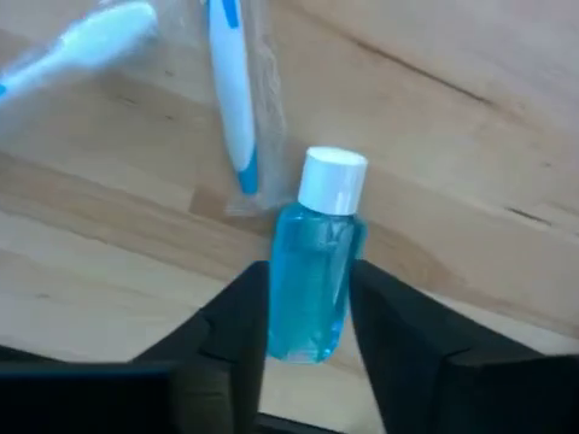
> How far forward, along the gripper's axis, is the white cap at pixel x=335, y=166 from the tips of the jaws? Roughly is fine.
Close to 0.04 m.
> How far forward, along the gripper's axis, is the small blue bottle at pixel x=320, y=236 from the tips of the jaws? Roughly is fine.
Close to 0.03 m.
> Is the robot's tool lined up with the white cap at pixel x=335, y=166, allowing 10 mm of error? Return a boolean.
false
